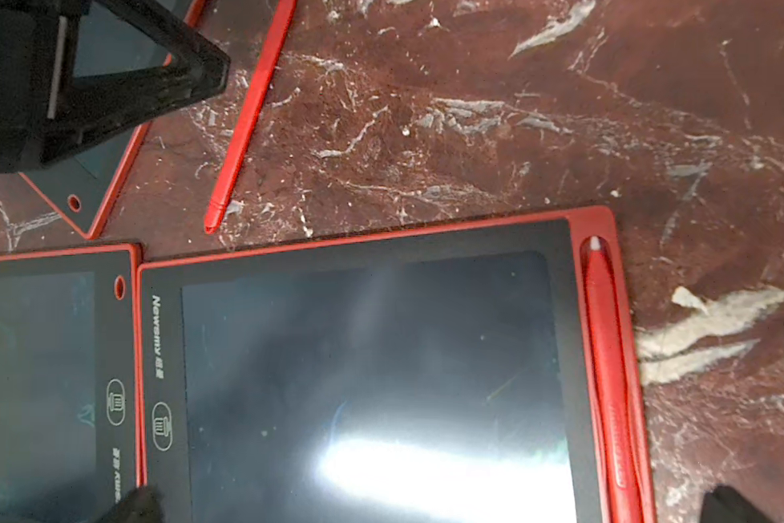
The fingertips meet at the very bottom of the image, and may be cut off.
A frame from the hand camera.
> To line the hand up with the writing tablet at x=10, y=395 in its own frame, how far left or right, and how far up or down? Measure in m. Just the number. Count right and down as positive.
-0.233, 0.134
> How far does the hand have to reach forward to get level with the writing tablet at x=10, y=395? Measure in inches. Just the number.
6.3
